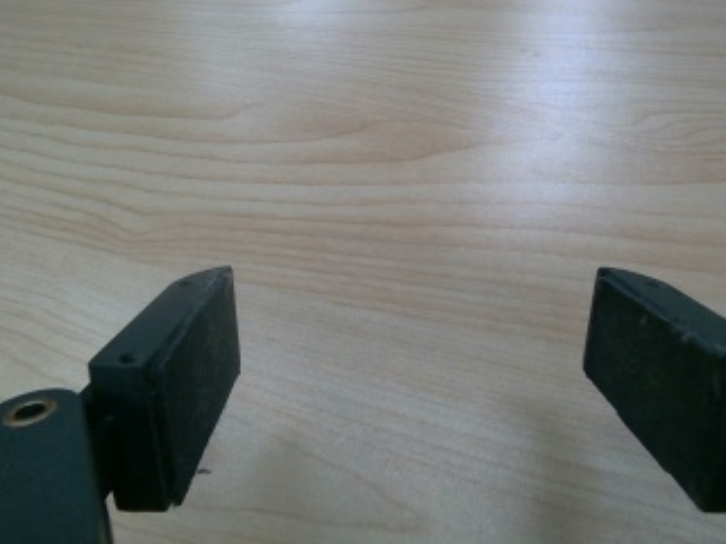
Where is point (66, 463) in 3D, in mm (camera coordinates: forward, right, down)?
(52, -31, 20)

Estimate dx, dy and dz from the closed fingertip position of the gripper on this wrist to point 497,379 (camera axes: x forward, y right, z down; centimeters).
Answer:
(1.0, 2.3, 2.0)

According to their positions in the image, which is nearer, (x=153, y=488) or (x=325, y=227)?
(x=153, y=488)

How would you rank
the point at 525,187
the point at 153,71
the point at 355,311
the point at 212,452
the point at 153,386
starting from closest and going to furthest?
the point at 153,386 → the point at 212,452 → the point at 355,311 → the point at 525,187 → the point at 153,71

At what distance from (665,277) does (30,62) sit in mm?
282

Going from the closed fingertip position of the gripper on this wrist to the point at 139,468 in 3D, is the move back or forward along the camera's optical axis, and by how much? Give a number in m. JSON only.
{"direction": "back", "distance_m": 0.047}

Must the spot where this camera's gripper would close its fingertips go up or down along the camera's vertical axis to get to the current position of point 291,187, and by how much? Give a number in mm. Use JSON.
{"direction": "up", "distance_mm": 36}

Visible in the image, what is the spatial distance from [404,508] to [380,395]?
27 millimetres

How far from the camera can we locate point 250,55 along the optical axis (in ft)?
0.744

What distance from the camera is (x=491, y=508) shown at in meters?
0.104

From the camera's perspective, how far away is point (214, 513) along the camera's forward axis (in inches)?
4.22

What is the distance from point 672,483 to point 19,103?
270mm

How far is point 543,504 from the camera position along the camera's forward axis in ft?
0.342

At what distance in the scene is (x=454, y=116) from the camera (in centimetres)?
18.9

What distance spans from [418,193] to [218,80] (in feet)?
0.367

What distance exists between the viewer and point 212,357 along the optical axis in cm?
8.4

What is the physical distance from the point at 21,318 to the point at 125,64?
0.139 metres

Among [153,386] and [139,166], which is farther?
[139,166]

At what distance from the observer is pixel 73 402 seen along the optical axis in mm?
61

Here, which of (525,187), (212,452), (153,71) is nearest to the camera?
(212,452)

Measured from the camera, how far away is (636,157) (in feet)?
0.554

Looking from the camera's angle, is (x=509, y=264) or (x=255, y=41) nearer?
(x=509, y=264)

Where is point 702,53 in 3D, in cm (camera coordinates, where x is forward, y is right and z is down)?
(20.7, 14.6, -9.4)

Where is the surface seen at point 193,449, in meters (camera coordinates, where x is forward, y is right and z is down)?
(0.074, -0.025, 0.027)

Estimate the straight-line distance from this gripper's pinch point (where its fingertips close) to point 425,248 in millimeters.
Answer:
40

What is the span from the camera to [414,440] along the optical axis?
0.114 m

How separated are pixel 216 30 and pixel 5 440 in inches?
9.32
